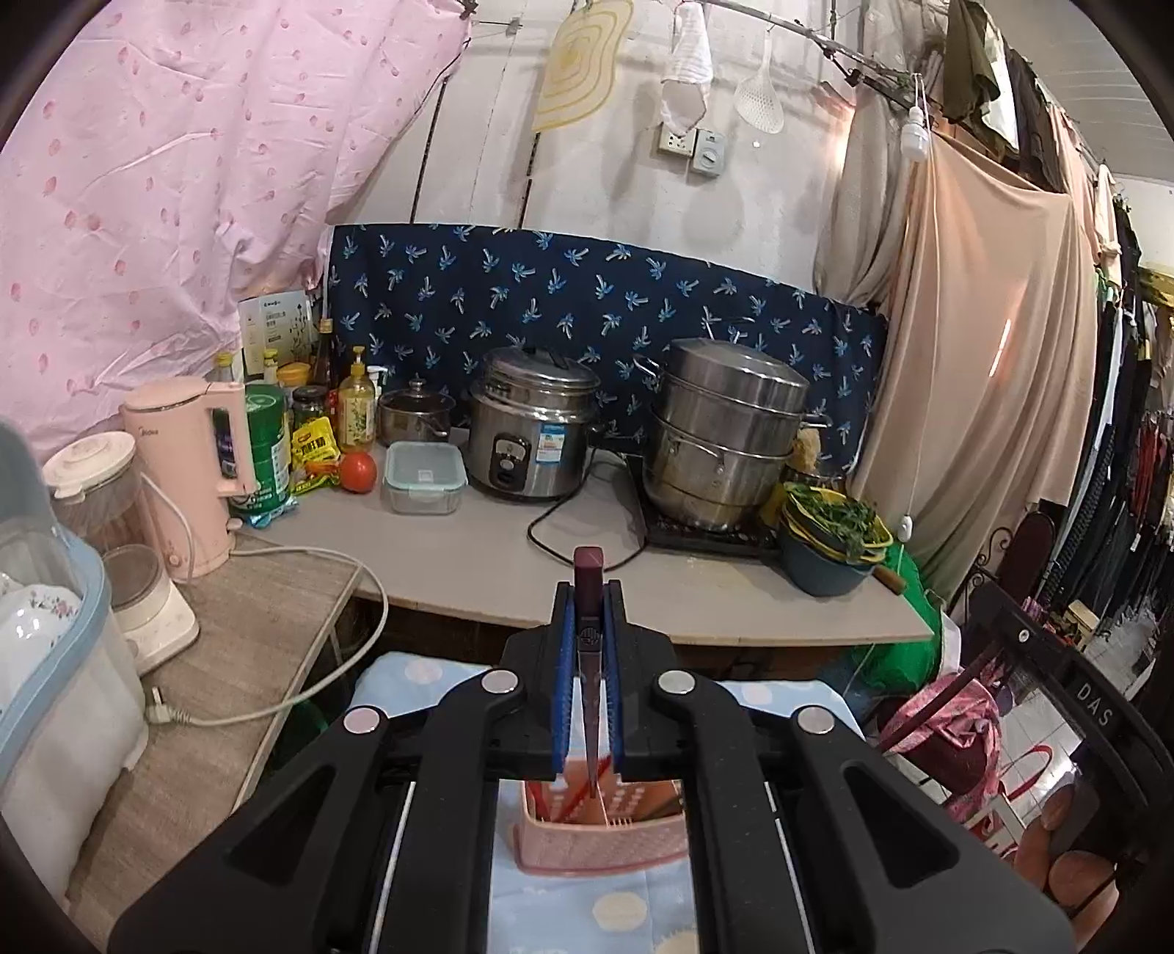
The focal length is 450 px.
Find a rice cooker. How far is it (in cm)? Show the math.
Position in the image: (533, 434)
Opposite edges: (472, 416), (587, 435)
Span in the image = √((587 - 472)² + (435 - 416)²) = 117 px
Actual span ≈ 22.1 cm
Distance from the camera = focal length · actual span / span in the image = 450 · 22.1 / 117 = 85.0 cm
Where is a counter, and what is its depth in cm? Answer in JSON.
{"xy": [478, 558], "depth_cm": 68.6}
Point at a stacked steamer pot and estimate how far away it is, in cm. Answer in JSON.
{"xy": [723, 434], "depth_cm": 73.4}
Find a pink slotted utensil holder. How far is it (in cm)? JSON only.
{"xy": [602, 837], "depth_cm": 25.8}
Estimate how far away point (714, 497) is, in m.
0.780
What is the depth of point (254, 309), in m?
0.700
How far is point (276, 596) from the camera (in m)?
0.458
